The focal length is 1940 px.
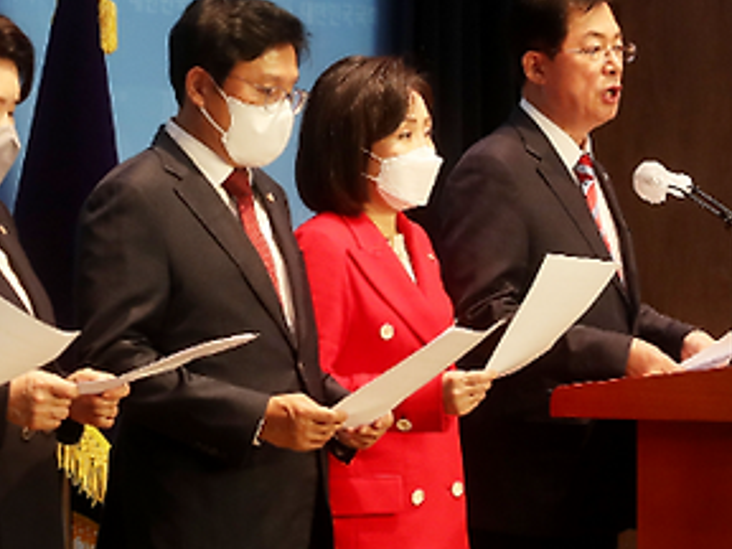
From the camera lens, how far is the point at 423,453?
337 cm

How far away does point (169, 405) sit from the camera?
3.03m

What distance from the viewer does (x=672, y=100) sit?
383 centimetres

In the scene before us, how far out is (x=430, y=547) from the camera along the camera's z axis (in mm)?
3325

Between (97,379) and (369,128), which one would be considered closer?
(97,379)

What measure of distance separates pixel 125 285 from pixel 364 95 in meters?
0.62

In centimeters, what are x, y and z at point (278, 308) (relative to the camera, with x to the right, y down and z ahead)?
(-14, 6, 319)

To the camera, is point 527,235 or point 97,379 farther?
point 527,235

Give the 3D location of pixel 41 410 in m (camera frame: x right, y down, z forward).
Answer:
(-0.48, 0.20, 2.82)

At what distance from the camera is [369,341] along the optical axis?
3.39 meters

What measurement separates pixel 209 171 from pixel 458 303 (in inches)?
25.8

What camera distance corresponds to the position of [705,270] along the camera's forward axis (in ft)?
12.3

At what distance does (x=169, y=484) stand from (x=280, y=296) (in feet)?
1.26

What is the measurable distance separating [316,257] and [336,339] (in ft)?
0.48

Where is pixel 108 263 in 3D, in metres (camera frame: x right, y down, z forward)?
(-0.41, -0.02, 3.10)

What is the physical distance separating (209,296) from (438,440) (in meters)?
0.53

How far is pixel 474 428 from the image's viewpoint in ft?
12.4

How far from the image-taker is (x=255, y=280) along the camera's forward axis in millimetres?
3165

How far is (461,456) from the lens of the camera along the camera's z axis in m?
3.56

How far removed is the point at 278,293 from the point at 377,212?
0.36 m
